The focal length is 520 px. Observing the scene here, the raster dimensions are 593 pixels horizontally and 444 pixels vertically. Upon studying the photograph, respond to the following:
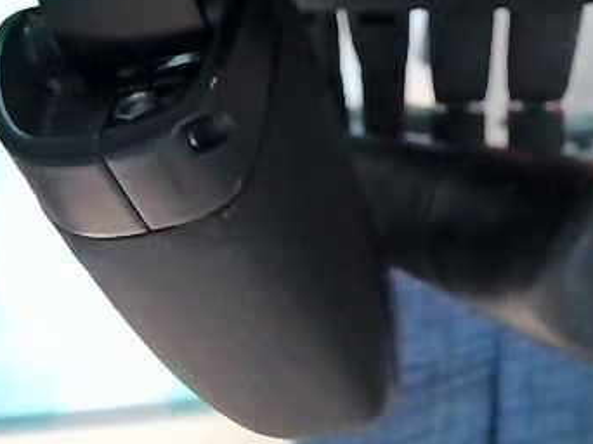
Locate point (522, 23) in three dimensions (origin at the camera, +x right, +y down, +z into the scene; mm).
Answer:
(48, -43, 104)

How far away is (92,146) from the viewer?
0.198 ft

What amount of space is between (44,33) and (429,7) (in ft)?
0.185

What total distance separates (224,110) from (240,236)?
16mm

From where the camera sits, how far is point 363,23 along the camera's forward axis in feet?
0.365

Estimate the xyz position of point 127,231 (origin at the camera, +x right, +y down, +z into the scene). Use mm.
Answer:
(-19, 1, 67)

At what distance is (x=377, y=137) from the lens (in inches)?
4.93

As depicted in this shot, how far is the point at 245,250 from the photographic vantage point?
6.9 cm

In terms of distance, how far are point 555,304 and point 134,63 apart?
6.8cm

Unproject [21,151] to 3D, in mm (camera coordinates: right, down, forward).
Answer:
(-29, -8, 63)

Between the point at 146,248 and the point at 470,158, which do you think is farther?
the point at 470,158

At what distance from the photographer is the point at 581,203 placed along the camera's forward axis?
77 mm

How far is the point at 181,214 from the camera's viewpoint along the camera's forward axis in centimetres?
6.4

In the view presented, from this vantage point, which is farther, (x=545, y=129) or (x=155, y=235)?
(x=545, y=129)

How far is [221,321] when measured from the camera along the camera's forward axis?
7.6 centimetres

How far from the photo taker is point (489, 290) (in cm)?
8.6

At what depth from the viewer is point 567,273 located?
0.076m

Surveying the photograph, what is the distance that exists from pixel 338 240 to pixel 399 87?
65mm
